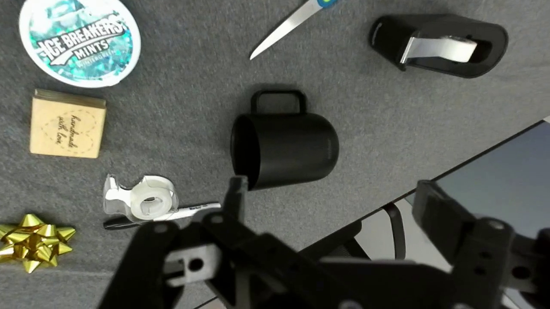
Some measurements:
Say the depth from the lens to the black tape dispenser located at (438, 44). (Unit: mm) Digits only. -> 331
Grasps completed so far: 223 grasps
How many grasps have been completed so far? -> 223 grasps
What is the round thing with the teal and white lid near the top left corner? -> It is a container of Ice Breakers mints.
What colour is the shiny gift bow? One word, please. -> Gold
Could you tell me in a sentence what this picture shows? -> Seen from above, a grey surface holds a mug, a round container of mints, a stamp block, tape, a shiny bow and a few other small items, with dark gripper parts along the bottom.
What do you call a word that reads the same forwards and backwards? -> A palindrome
